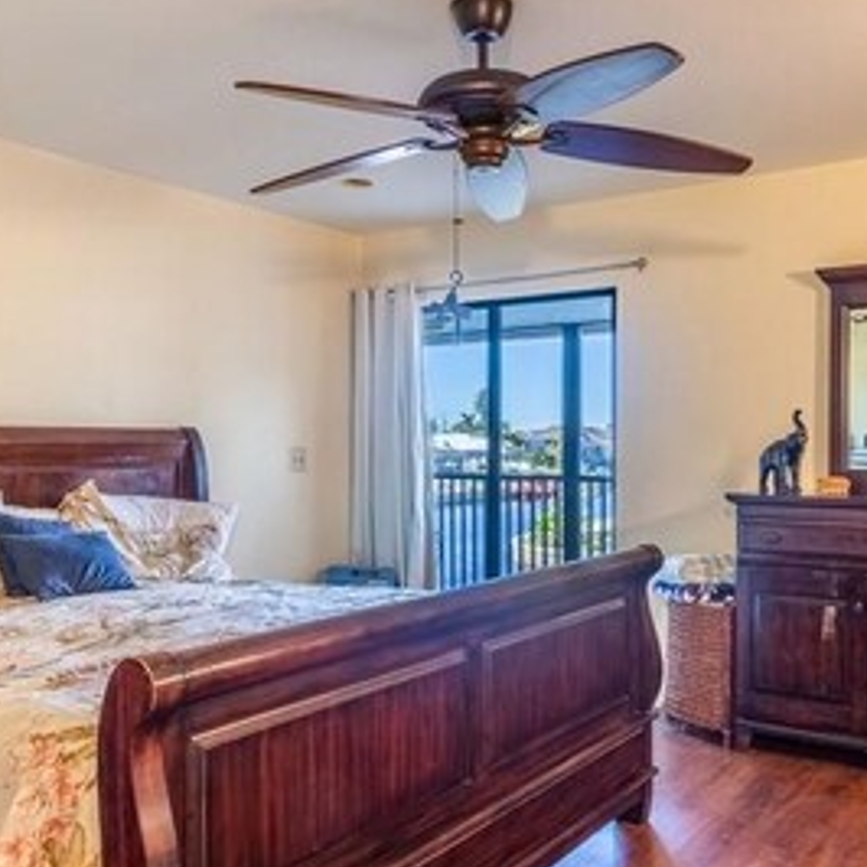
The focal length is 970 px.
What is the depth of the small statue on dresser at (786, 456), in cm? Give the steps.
Edges: (794, 409), (781, 495)
Real size ≈ 37.9 cm
Apparent size = √((794 - 781)² + (495 - 409)²) = 87 px
Depth = focal length × real size / apparent size = 970 × 37.9 / 87 = 422.6 cm
